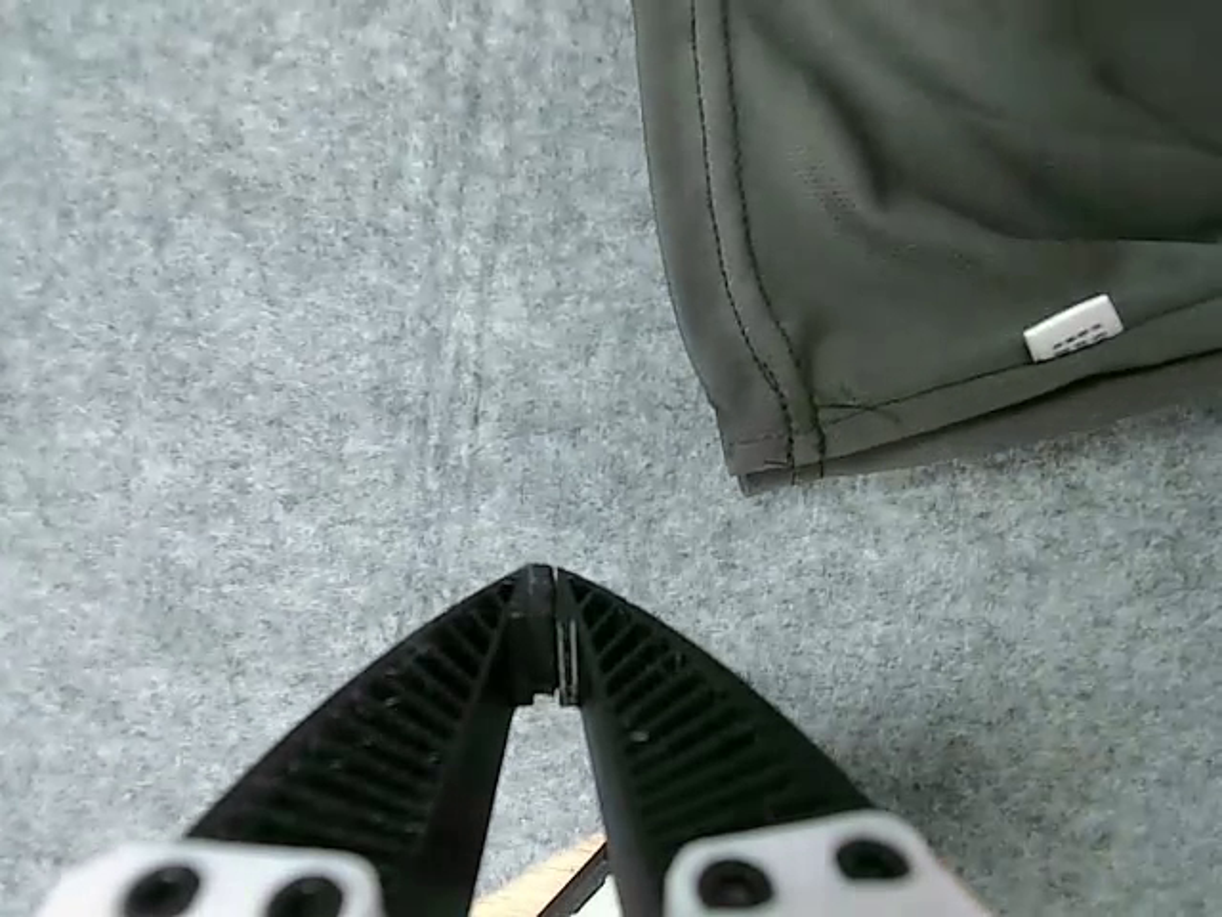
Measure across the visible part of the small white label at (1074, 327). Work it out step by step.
Real size ~ 2.0 cm
Endpoints: (1028, 347), (1116, 311)
Size in the image = sqrt((1116 - 1028)**2 + (347 - 311)**2) = 95 px
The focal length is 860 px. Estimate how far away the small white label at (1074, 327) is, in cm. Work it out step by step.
Depth = focal length * real size / size in the image = 860 * 2.0 / 95 = 18.1 cm
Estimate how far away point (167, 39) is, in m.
0.18
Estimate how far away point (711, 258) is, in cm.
19.0
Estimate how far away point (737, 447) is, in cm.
20.0
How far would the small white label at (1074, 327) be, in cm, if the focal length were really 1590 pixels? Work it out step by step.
Depth = focal length * real size / size in the image = 1590 * 2.0 / 95 = 33.5 cm
